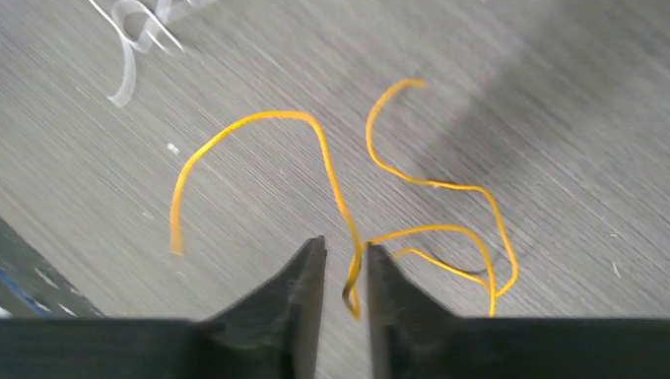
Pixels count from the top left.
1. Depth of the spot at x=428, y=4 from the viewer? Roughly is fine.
20cm or so.
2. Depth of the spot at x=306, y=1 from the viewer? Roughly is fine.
22cm or so.
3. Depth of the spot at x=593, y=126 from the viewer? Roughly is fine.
19cm or so.
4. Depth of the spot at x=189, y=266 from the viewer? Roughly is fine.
31cm or so.
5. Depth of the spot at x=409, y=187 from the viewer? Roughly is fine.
23cm or so.
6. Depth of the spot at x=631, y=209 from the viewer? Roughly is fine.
19cm or so.
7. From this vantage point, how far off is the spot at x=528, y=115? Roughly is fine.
Roughly 19cm from the viewpoint.
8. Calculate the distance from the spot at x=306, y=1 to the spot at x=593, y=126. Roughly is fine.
They're about 15cm apart.
